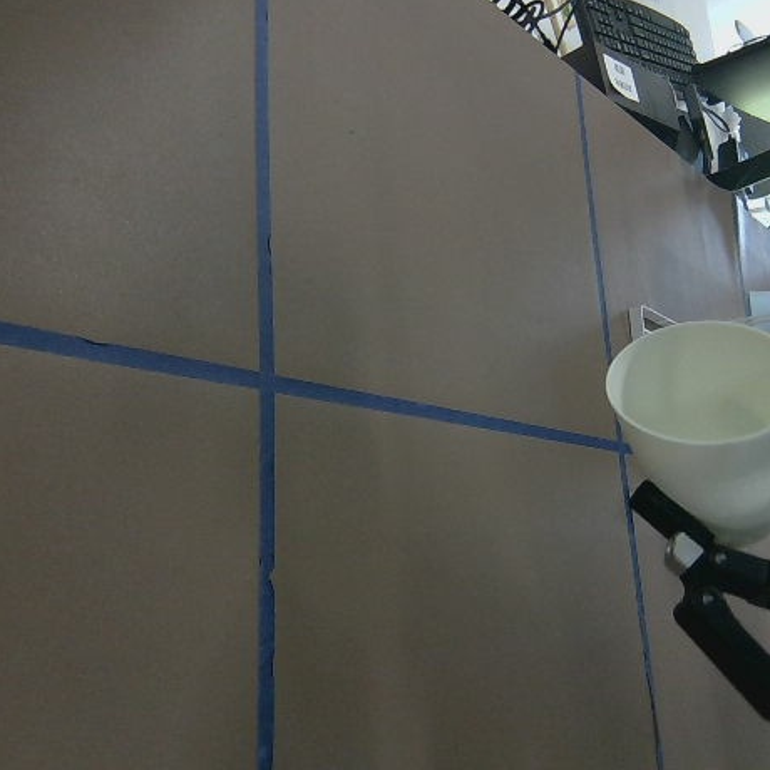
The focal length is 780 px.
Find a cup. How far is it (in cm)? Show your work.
Position in the image: (703, 394)
Endpoints: (694, 517), (709, 321)
Size in the image = sqrt((709 - 694)**2 + (517 - 321)**2) = 197 px
Real size ~ 8.7 cm
Depth = focal length * real size / size in the image = 780 * 8.7 / 197 = 34.4 cm
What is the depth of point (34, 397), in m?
0.331
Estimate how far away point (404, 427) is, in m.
0.499
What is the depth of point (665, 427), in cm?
36.0
